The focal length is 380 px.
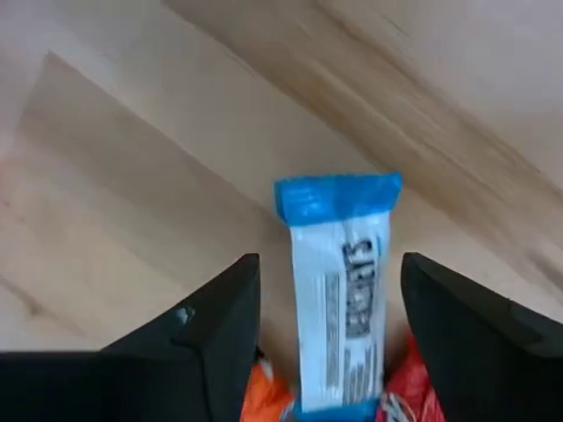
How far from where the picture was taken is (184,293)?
0.135m

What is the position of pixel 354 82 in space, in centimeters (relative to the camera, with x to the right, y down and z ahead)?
(1.9, -3.3, 9.8)

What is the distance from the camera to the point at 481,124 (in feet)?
0.314

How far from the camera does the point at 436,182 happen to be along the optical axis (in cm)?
10.4

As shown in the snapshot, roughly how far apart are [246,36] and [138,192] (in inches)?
2.29

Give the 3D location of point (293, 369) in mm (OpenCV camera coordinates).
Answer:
(5, 58, 138)

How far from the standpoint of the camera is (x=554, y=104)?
9.1 cm

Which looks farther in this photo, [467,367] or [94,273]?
[94,273]

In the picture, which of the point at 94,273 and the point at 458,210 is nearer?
the point at 458,210

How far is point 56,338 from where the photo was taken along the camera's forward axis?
0.155m

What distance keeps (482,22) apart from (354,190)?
5.0 centimetres

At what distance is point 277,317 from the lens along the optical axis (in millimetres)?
131

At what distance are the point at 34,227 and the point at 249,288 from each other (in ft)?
0.306

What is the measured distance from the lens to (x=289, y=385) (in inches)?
5.23

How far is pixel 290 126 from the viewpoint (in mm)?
105

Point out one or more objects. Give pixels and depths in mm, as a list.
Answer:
- blue-and-white candy bar [339,298]: 100 mm

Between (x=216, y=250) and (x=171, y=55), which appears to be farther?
(x=216, y=250)

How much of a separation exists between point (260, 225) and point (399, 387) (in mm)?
68
